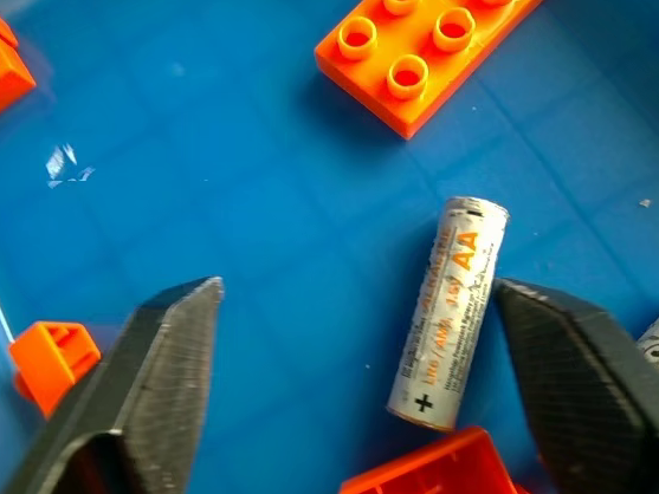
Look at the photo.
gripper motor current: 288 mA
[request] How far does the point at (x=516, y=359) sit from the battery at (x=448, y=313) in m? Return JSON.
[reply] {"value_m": 0.015}
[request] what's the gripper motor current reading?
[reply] 288 mA
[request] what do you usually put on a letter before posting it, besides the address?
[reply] A postage stamp
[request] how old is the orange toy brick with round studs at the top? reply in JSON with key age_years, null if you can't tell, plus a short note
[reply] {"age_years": null, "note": "can't tell the brick's age from a photo"}
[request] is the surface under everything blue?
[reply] Yes, it's blue
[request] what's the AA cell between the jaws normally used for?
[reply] Powering small electronic devices
